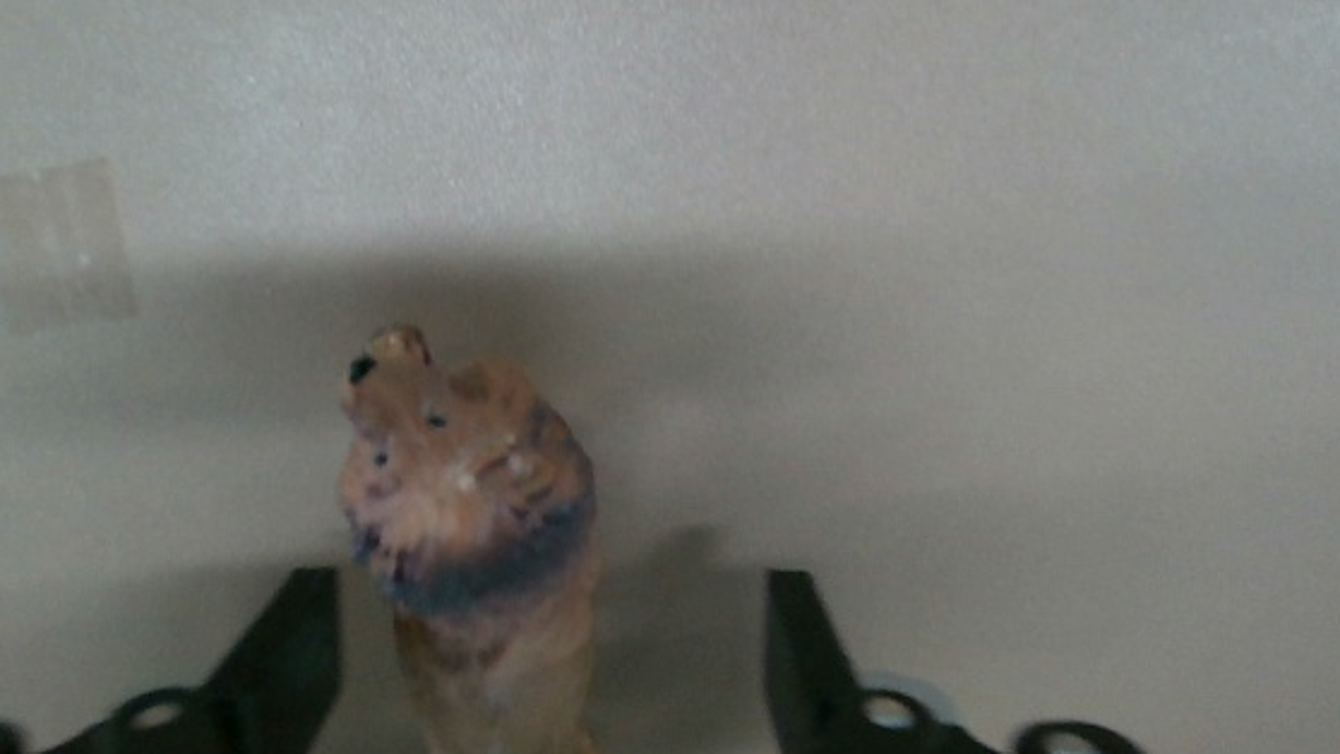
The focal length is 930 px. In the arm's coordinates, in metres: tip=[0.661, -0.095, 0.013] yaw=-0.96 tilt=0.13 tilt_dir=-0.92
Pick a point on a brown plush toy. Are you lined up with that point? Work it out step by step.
Brown plush toy: pixel (467, 479)
Spot straight below the gripper: (551, 607)
Offset right in the image ~ -0.012 m
Offset up in the image ~ 0.040 m
Image right, in the arm's axes = (cos(yaw), sin(yaw)) = (cos(-0.96), sin(-0.96)) = (0.574, -0.819)
Image up, in the arm's axes = (-sin(yaw), cos(yaw)) = (0.819, 0.574)
Move = offset right * image right + offset up * image up = -0.012 * (0.574, -0.819) + 0.040 * (0.819, 0.574) = (0.026, 0.033) m
Target = tip + move = (0.661, -0.095) + (0.026, 0.033) = (0.687, -0.062) m
Length of the move = sqrt(0.026**2 + 0.033**2) = 0.042 m
Lined up (within 0.02 m)? 0.042 >= 0.02, so no
